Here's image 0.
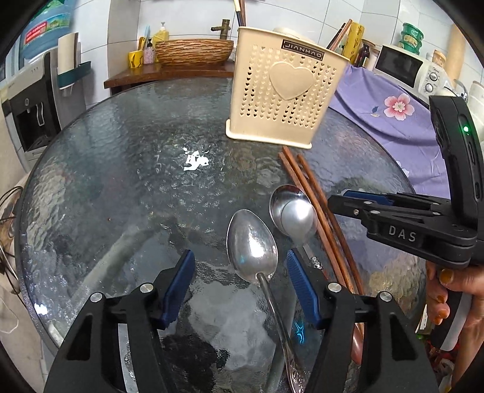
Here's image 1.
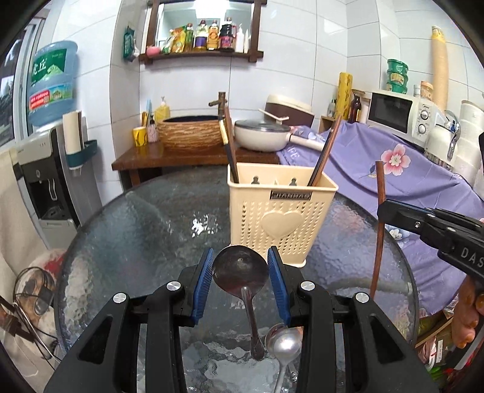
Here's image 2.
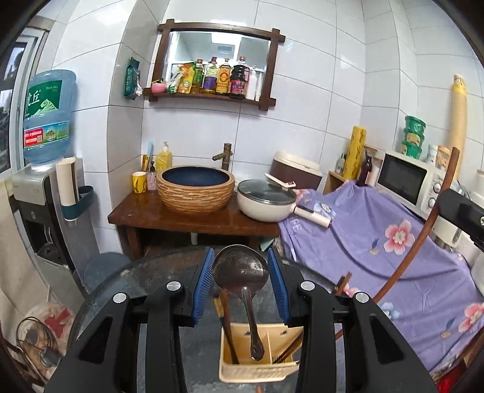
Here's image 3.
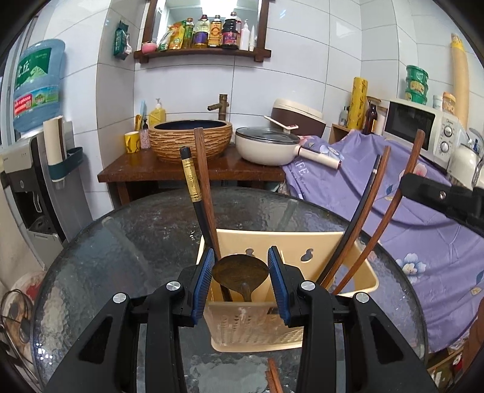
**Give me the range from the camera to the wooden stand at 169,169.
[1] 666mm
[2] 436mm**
[1] 666mm

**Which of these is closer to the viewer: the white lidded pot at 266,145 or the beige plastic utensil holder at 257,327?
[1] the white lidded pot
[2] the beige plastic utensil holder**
[2] the beige plastic utensil holder

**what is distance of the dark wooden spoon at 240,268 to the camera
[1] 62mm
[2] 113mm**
[2] 113mm

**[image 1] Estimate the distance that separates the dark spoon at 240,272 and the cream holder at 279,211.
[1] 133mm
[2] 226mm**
[1] 133mm

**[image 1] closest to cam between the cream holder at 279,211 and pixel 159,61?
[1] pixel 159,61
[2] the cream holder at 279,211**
[2] the cream holder at 279,211

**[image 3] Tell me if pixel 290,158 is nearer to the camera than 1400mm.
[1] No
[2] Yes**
[2] Yes

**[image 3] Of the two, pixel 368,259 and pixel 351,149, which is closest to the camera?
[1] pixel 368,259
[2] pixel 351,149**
[1] pixel 368,259

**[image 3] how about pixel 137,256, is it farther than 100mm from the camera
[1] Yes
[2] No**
[1] Yes

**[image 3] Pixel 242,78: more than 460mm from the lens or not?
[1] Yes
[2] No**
[1] Yes

